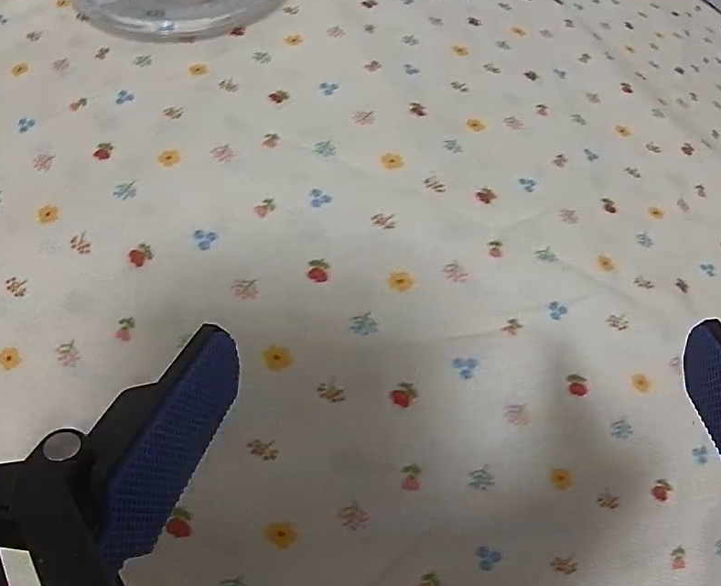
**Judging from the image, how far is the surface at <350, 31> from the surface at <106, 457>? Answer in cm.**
The surface at <350, 31> and the surface at <106, 457> sit about 21.9 centimeters from each other.

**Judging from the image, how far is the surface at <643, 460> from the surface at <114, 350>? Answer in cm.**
The surface at <643, 460> and the surface at <114, 350> sit about 16.3 centimeters from each other.

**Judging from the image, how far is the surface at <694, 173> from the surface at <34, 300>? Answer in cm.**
The surface at <694, 173> and the surface at <34, 300> sit about 28.3 centimeters from each other.

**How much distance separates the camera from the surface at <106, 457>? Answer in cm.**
The distance between the lens and the surface at <106, 457> is 7.7 centimeters.

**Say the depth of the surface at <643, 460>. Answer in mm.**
Seen from the camera, the surface at <643, 460> lies at a depth of 161 millimeters.

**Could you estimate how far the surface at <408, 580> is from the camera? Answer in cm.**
The z-distance from the camera to the surface at <408, 580> is 13.5 centimeters.

